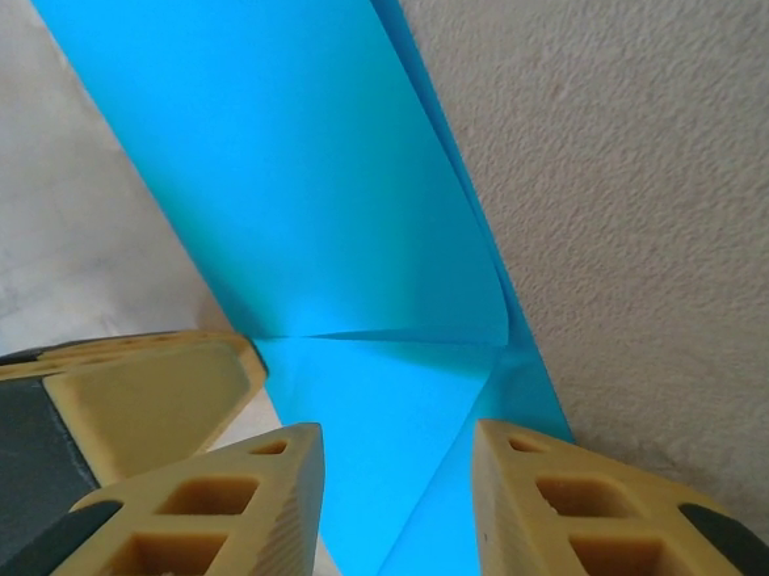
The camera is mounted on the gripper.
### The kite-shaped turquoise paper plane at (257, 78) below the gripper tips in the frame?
No.

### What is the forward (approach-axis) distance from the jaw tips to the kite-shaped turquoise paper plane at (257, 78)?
3.2 cm from the fingertips.

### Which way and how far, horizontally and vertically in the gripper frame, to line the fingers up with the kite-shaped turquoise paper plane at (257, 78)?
Go 2.7 cm left and 5.9 cm up.

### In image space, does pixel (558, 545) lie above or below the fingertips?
Pixel (558, 545) appears below the fingertips in the frame.

